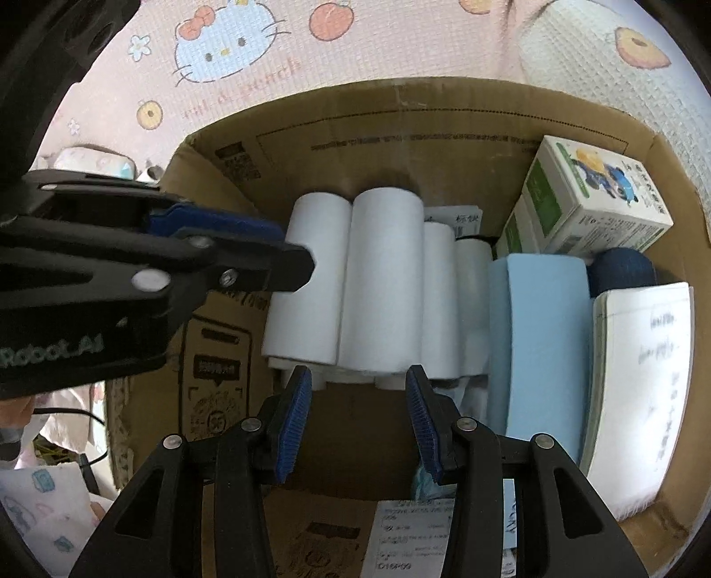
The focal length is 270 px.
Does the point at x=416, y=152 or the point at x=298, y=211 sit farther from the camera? the point at x=298, y=211
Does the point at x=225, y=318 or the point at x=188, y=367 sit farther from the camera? the point at x=225, y=318
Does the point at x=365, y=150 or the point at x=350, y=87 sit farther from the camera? the point at x=365, y=150
